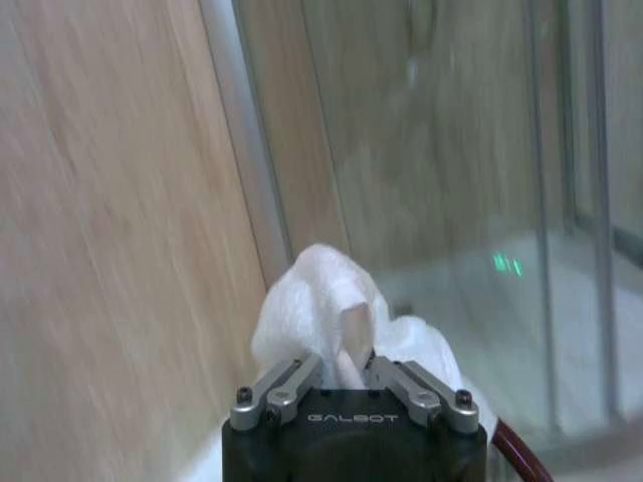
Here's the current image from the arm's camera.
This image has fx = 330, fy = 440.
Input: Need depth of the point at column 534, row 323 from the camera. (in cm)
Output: Around 46.8 centimeters.
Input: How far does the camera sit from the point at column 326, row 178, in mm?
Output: Around 470 millimeters.
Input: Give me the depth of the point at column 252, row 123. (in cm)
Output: Around 43.6 centimeters.
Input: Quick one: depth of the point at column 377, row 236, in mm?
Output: Around 484 millimeters.
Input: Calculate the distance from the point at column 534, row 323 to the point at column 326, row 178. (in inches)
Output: Around 13.5 inches.
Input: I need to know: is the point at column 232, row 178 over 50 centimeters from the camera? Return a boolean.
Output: False
